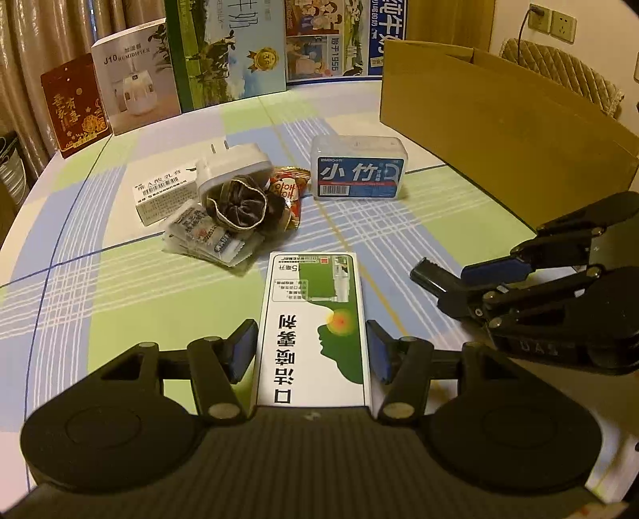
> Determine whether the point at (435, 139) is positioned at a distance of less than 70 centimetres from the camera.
yes
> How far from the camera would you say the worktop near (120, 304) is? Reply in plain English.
The distance between the lens and the worktop near (120, 304) is 20 centimetres.
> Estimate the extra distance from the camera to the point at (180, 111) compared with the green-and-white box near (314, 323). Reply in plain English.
Measured from the camera, the point at (180, 111) sits behind the green-and-white box near (314, 323) by 31 centimetres.
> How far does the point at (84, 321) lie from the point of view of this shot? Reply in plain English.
The depth of the point at (84, 321) is 18 centimetres.
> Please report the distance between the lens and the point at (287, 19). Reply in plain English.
Looking through the camera, the point at (287, 19) is about 43 centimetres away.
